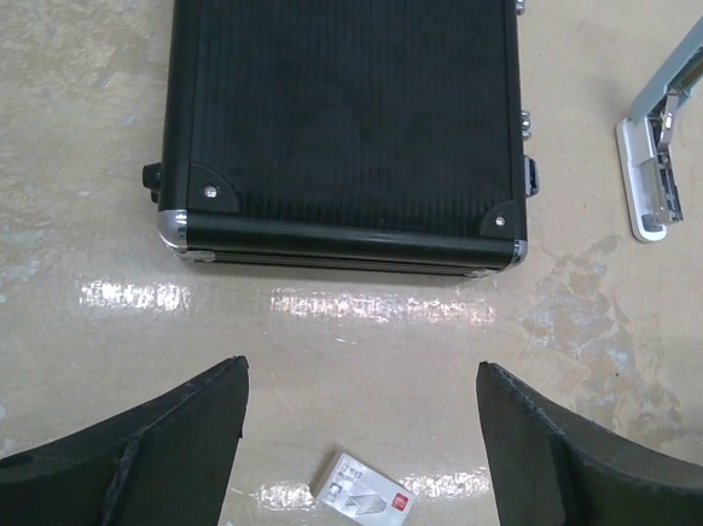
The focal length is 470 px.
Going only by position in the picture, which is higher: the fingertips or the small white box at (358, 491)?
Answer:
the fingertips
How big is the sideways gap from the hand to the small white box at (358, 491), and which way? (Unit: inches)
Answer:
left 0.4 inches
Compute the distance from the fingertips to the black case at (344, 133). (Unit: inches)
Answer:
6.0 inches
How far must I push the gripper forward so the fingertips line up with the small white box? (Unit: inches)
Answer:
0.6 inches
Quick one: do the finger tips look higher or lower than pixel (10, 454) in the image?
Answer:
higher
